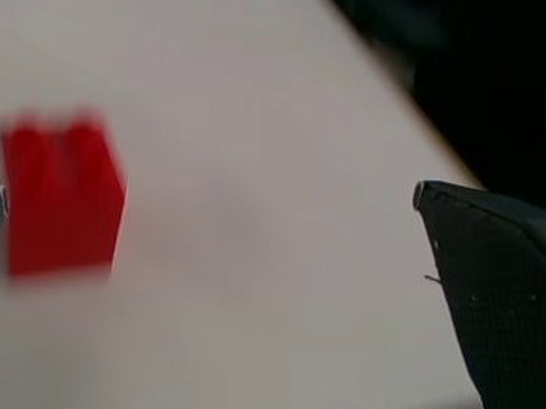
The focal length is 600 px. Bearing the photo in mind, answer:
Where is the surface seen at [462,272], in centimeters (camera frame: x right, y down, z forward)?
(2.8, 1.0, 9.5)

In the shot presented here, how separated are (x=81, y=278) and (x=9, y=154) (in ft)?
0.14

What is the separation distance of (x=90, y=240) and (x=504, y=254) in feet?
0.37

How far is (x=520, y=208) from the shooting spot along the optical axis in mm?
85

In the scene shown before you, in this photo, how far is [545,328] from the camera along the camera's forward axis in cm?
7.6

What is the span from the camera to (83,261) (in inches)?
6.60

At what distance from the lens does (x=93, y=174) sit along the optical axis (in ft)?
0.50

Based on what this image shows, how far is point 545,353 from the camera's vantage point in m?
0.08

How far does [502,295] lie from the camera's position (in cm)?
8.4

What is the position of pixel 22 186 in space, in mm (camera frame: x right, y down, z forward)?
(-62, -4, 143)

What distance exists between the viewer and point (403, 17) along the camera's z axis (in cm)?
79.8

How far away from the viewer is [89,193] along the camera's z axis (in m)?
0.15

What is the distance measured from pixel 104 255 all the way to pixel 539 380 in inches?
4.79

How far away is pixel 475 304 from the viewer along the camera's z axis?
92 mm

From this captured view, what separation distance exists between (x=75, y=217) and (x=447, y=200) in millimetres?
95

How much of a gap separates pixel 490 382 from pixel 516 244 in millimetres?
20

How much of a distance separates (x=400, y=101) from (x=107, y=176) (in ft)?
0.63

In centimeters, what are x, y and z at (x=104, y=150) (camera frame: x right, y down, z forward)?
(-4.6, -1.5, 15.9)
